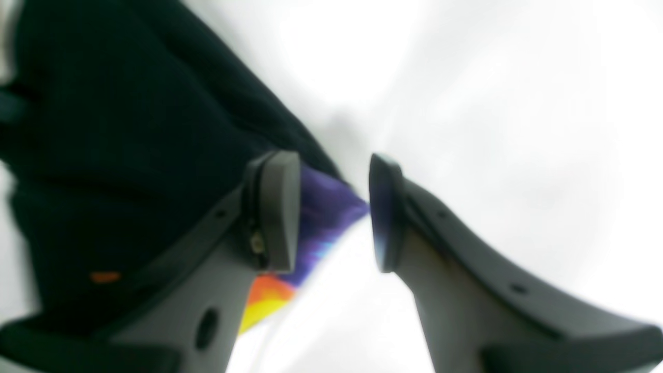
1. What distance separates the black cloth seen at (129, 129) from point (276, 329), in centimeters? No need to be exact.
I'd say 16 centimeters.
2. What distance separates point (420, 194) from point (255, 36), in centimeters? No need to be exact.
I'd say 17 centimeters.
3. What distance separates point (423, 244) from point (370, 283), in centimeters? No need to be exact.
I'd say 14 centimeters.
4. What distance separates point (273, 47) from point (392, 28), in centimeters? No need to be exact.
I'd say 8 centimeters.
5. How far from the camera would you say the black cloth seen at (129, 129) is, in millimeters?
About 157 millimeters from the camera.
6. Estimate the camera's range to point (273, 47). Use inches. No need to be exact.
About 8 inches.
